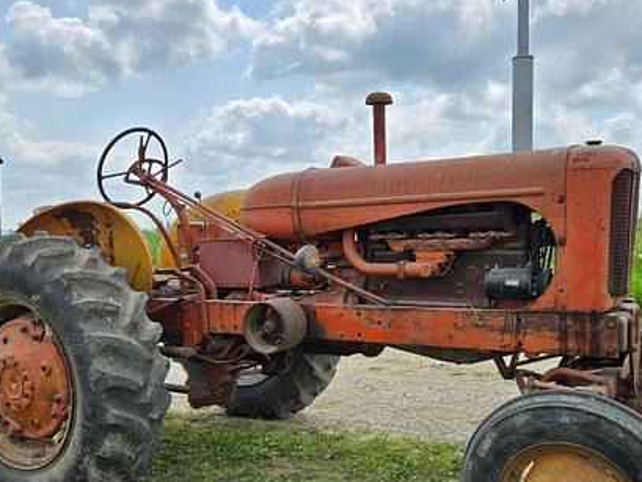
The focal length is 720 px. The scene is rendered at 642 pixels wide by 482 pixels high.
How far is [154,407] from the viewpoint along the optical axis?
3.25 metres

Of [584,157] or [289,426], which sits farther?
[289,426]

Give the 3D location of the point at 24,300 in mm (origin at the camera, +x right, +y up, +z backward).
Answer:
(-1413, -290, -3521)

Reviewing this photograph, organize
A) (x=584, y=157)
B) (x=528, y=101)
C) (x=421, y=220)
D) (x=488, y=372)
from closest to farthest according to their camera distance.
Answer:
(x=584, y=157) < (x=421, y=220) < (x=528, y=101) < (x=488, y=372)

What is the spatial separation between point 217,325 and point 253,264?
408mm

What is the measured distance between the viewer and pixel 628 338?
2.94m

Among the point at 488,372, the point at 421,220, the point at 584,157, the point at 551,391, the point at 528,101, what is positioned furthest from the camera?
the point at 488,372

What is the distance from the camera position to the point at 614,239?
9.99 feet

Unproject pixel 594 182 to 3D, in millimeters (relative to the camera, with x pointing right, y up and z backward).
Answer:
(1136, 241, -2953)

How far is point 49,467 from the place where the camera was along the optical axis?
3382 millimetres

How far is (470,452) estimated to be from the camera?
8.38 feet

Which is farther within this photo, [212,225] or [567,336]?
[212,225]

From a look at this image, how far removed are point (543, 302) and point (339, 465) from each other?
1644 mm

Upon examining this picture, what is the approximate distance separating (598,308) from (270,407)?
2.73 metres

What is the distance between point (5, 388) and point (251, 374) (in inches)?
77.5

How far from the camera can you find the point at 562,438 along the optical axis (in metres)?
2.39

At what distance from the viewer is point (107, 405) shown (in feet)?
10.5

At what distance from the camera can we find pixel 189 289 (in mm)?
4135

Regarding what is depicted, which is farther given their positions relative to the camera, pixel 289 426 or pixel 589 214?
pixel 289 426

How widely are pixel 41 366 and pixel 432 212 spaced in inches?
78.8

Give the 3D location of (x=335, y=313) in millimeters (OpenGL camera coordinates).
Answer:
(72, -360, -3560)

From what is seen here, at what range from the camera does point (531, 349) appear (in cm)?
304

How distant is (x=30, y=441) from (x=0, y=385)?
331 millimetres
